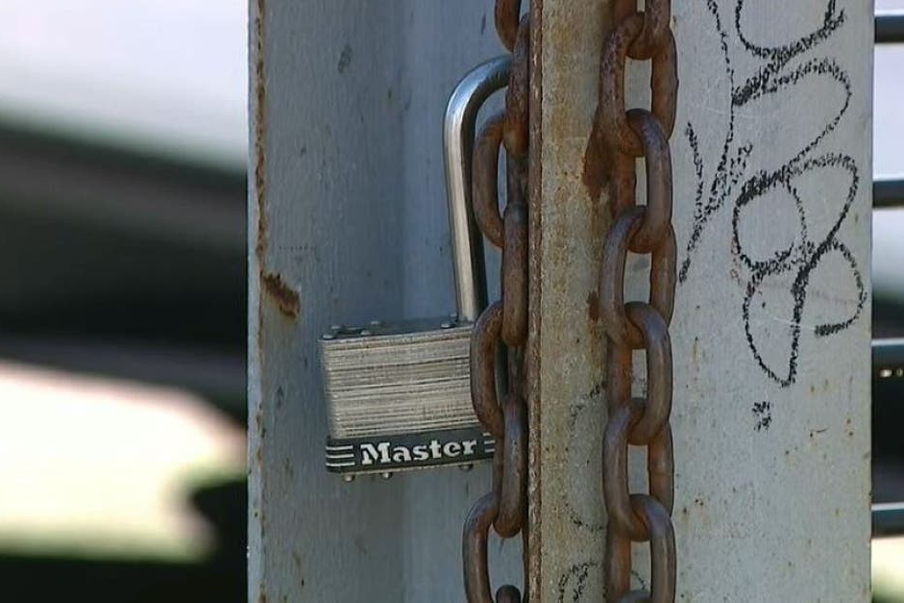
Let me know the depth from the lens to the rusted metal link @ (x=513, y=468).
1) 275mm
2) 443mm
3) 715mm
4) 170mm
2)
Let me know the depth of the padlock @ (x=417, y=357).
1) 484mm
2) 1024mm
1)
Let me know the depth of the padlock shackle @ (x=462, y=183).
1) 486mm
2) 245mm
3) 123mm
1)
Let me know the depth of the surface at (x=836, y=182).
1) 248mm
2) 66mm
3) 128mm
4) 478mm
4)
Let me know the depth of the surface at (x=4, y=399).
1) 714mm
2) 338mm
1)
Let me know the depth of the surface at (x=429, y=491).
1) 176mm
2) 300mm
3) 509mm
3)
